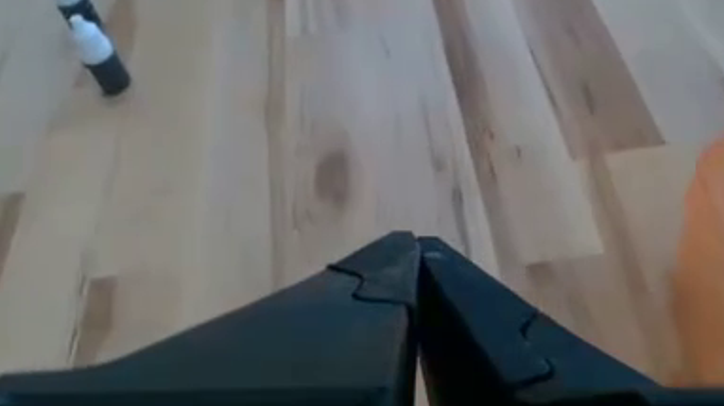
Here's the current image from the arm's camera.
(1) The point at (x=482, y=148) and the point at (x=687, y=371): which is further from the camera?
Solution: point at (x=482, y=148)
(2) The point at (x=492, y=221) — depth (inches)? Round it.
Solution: 11
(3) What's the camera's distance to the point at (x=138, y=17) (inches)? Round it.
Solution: 15
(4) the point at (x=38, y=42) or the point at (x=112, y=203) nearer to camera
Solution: point at (x=112, y=203)
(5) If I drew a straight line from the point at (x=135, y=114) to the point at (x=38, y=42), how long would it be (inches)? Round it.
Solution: 4
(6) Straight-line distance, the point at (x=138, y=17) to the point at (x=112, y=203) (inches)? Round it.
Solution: 6
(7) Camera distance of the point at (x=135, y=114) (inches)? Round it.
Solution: 13
